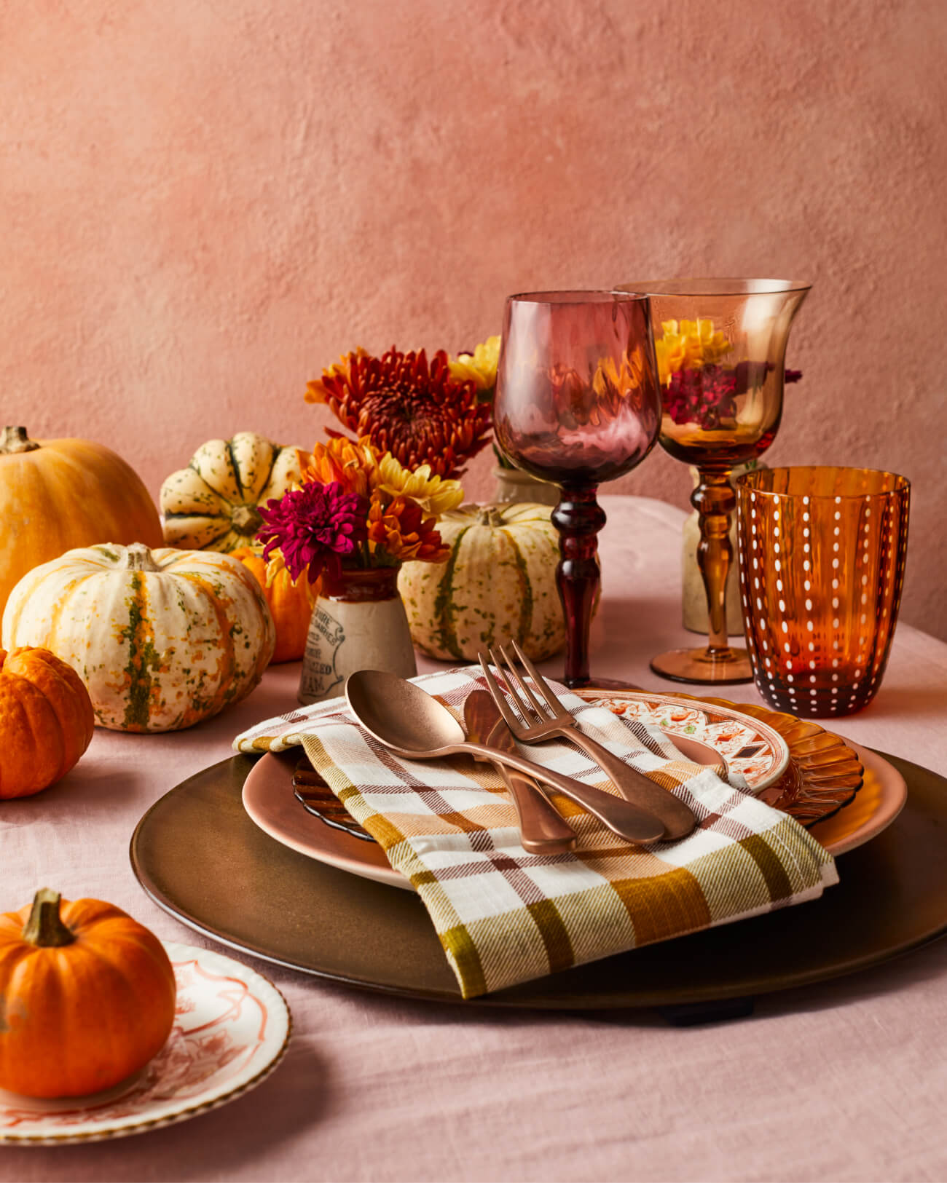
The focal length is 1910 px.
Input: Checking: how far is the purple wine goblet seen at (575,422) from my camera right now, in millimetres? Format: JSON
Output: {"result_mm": 931}
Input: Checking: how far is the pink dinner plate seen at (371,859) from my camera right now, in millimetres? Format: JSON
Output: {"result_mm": 723}
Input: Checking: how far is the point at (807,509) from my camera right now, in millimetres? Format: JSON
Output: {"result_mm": 933}
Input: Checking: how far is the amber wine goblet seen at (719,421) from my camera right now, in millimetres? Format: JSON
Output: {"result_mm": 1004}
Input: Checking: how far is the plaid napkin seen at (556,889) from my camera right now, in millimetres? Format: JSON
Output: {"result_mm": 678}
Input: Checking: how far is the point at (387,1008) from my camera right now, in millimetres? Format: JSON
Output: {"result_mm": 679}
